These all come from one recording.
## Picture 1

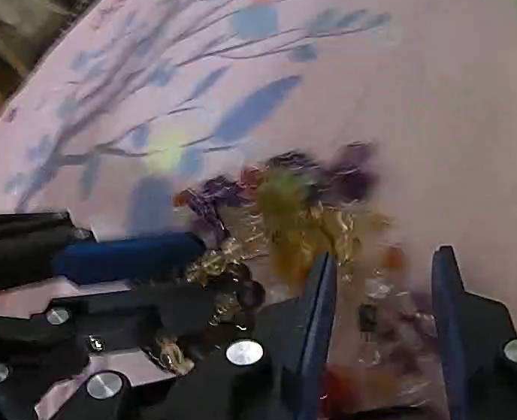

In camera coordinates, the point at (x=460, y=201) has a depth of 5.2 inches.
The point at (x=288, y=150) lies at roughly 7.6 inches from the camera.
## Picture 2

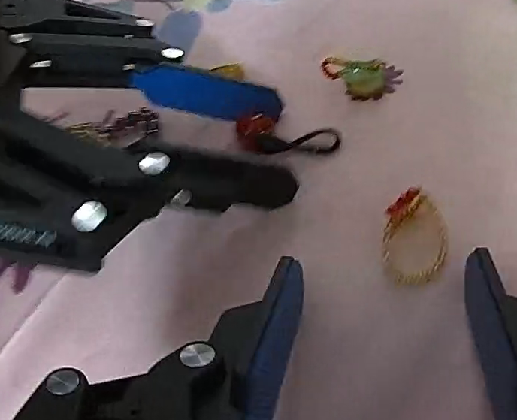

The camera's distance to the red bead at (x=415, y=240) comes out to 5.3 inches.
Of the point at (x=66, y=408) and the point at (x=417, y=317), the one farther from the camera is the point at (x=417, y=317).
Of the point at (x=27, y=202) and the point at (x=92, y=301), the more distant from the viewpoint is the point at (x=92, y=301).
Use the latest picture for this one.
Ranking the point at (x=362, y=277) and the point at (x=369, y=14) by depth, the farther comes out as the point at (x=369, y=14).
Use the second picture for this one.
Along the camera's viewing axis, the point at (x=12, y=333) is 6.9 inches out.
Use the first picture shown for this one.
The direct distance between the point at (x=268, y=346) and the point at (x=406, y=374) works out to 1.9 inches.
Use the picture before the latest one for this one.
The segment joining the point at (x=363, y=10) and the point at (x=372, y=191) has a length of 4.7 inches.
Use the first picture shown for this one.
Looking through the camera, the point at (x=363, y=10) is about 8.7 inches away.
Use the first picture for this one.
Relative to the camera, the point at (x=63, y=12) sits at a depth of 60.0 inches.
